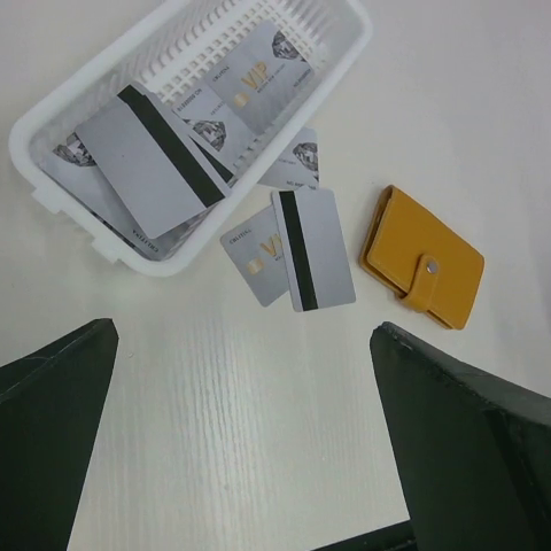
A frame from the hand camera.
### In this picture, the card holder near (413, 255) is left of the gripper or right?
Right

### How far are the tips of the gripper jaws from the credit card near (261, 75)? Say it as you would aloud.
Nine inches

### What's the approach-axis offset to the card holder near (413, 255) from the fingertips? Say it as you would aloud.
Six inches

